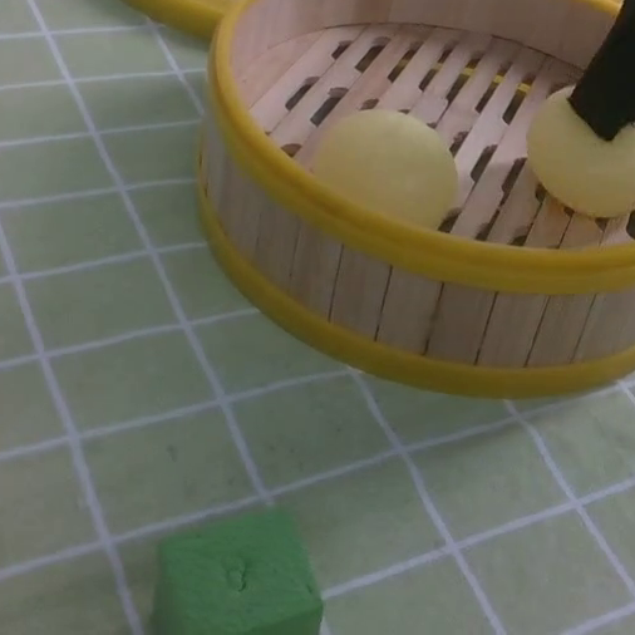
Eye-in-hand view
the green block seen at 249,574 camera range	295 mm
